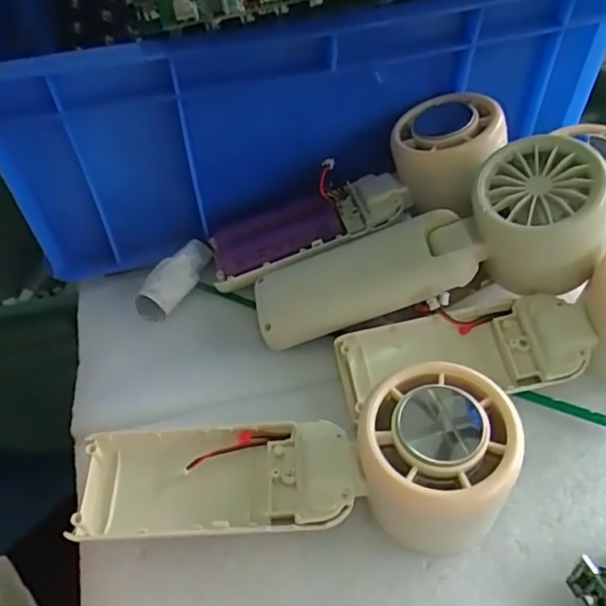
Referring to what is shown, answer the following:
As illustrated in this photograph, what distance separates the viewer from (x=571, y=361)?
24.8cm

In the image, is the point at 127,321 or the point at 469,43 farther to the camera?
the point at 127,321

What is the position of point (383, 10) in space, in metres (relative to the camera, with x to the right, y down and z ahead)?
(0.035, -0.128, 0.256)

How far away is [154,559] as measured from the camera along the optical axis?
23.0 cm

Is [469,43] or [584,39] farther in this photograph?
[584,39]

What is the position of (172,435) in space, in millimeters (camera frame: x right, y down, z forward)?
(-53, 54, 238)

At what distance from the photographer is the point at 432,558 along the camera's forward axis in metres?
0.223

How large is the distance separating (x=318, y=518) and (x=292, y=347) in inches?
3.71

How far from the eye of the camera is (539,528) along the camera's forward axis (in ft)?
0.759

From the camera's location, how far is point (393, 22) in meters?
0.257

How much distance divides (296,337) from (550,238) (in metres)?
0.121

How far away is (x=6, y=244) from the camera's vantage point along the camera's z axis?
44.00 inches

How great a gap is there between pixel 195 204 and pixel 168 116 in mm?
55

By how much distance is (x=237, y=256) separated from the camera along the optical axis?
0.306 m

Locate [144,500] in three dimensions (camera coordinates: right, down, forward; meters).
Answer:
(-0.062, 0.077, 0.228)

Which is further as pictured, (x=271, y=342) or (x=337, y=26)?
(x=271, y=342)

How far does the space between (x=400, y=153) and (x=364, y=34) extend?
0.192 ft

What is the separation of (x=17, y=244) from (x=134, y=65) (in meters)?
1.002

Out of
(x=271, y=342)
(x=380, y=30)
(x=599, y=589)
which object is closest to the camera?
(x=599, y=589)

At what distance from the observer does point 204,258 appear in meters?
0.325

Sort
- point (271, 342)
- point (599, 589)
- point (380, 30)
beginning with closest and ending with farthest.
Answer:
point (599, 589) < point (380, 30) < point (271, 342)

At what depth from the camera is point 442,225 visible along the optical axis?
27.4 centimetres

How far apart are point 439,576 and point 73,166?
241 millimetres
